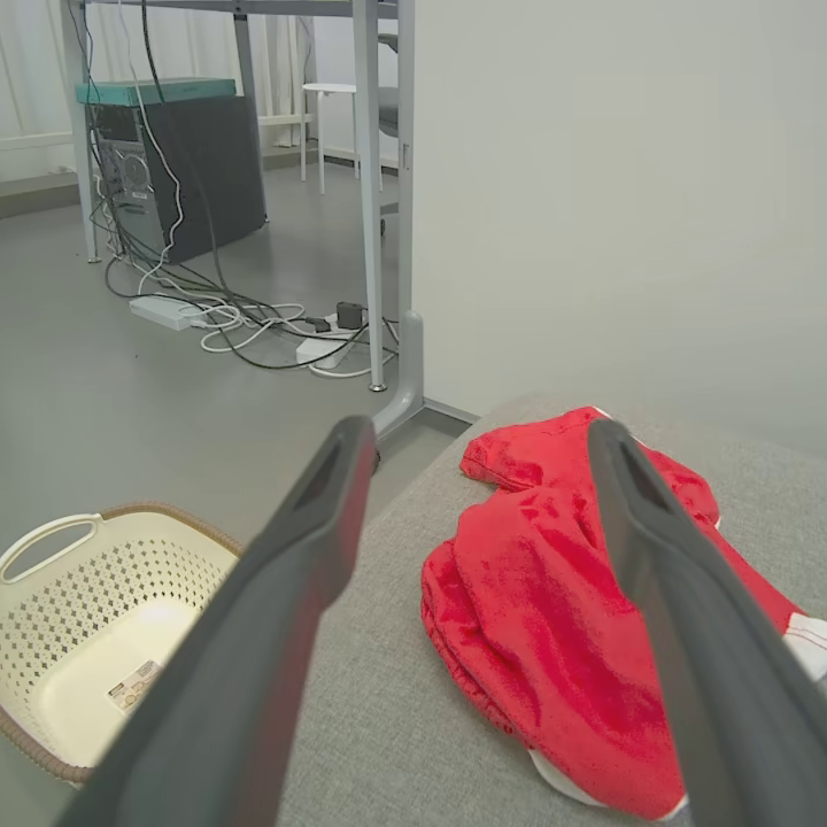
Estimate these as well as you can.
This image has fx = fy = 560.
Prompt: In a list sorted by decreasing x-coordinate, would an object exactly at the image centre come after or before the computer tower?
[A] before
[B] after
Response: A

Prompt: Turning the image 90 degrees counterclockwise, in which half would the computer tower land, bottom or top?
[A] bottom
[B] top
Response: A

